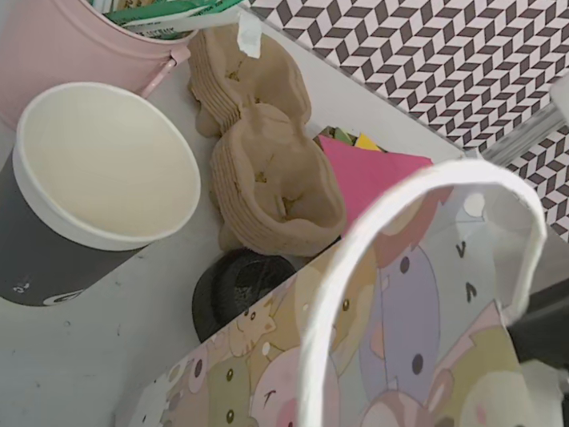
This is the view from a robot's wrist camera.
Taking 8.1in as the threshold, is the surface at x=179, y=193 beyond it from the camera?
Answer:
Yes
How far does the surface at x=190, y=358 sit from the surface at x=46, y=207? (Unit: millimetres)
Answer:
About 98mm
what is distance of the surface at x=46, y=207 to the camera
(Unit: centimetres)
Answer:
About 28.0cm
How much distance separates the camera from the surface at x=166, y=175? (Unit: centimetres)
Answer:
About 33.7cm
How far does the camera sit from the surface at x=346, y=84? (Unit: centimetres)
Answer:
About 76.9cm
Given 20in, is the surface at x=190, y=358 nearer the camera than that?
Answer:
Yes
